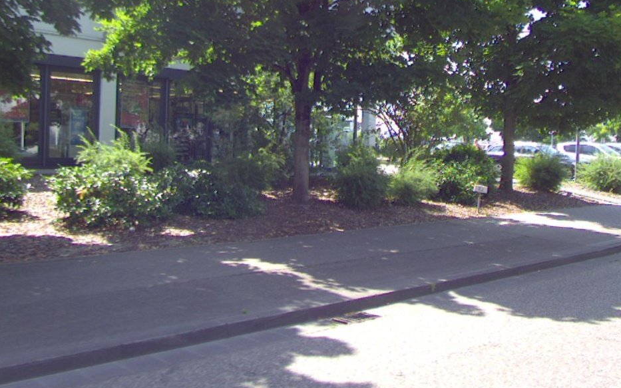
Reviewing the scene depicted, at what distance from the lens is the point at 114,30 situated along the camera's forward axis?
1150 cm

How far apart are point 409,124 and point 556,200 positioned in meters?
4.27

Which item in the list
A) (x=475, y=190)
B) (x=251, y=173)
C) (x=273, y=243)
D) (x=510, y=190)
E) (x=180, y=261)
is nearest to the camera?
(x=180, y=261)

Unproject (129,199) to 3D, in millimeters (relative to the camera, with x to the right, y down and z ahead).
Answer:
(-2710, 86, 9683)

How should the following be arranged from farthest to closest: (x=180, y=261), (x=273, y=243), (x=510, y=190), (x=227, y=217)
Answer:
1. (x=510, y=190)
2. (x=227, y=217)
3. (x=273, y=243)
4. (x=180, y=261)

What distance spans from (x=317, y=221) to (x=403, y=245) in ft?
6.82

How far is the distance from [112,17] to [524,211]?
967cm

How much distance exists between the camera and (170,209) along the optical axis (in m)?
10.7

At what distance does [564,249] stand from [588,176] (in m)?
14.0

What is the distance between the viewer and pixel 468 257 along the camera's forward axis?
30.8 ft

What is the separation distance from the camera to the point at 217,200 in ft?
37.7

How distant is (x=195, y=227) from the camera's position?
1001 cm

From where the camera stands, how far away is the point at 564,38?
14596 mm

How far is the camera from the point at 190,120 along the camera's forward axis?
874 inches

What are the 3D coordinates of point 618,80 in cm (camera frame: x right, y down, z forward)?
(695, -248, 1550)

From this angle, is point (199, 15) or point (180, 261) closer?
point (180, 261)

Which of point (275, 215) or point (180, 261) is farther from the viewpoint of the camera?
point (275, 215)

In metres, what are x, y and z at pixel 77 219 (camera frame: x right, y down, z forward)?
(-3.53, 0.38, 9.79)

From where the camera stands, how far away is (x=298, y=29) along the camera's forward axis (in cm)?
1102

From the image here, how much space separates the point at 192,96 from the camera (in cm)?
1042

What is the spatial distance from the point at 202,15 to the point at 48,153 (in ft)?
35.0

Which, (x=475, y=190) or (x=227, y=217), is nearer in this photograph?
(x=227, y=217)

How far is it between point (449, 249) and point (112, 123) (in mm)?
11157
